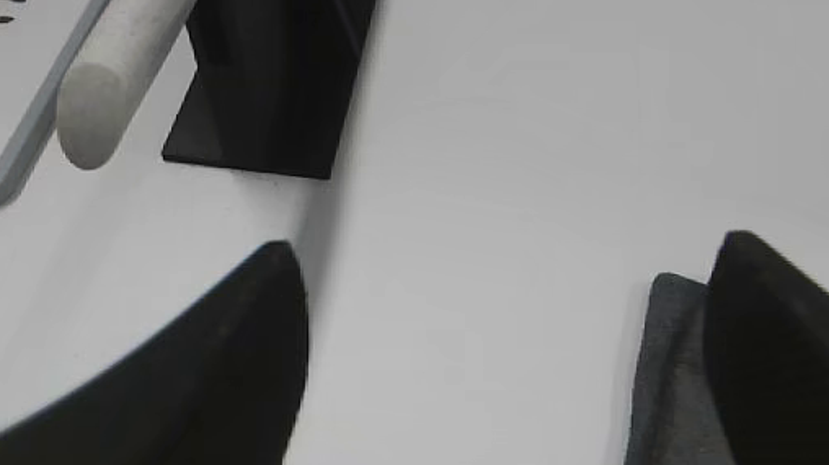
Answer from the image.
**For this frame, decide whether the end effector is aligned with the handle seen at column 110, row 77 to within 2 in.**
No

